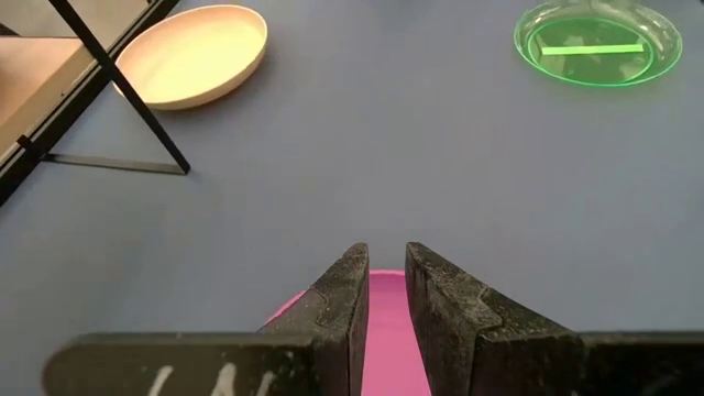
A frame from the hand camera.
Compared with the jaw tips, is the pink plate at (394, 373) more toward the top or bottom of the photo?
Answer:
Bottom.
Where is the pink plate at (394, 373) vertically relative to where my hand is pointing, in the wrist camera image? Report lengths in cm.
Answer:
Down: 13.0 cm.
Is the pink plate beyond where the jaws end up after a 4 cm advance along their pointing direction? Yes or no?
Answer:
Yes.
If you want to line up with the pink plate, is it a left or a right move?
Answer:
Right.
